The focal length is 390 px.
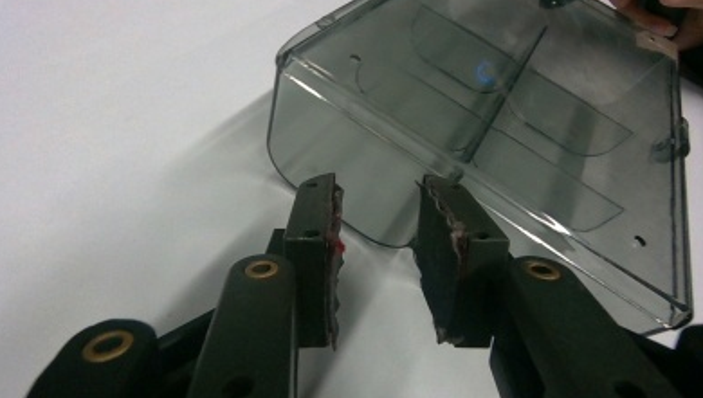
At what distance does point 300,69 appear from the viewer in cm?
10.9

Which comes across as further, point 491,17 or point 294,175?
point 491,17

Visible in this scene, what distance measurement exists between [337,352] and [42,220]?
0.094 metres

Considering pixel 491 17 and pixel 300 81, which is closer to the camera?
pixel 300 81

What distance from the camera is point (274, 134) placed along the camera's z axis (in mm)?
128

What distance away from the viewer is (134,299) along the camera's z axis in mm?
107

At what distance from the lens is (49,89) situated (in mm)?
137

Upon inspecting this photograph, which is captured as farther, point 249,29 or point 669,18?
point 669,18

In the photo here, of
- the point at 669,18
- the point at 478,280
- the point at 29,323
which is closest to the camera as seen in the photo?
the point at 478,280

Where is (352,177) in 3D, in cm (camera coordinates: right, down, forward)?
(0.0, -0.7, 12.5)

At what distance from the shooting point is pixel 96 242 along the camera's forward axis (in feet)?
0.368

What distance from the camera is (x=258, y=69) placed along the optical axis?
174mm

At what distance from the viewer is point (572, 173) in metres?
0.189

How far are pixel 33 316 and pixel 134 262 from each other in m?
0.026

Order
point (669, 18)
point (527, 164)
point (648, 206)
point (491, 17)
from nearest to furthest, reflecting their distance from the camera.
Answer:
1. point (648, 206)
2. point (527, 164)
3. point (491, 17)
4. point (669, 18)

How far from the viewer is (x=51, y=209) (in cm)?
11.4

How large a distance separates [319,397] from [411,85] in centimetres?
14.6

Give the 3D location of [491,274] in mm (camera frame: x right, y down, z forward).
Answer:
(26, 14, 72)

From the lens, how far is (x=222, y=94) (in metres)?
0.159

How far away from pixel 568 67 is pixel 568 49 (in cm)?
1.0

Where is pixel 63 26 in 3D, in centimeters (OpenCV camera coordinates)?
(-11.8, -7.1, 15.6)

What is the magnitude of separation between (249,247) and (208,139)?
47 mm
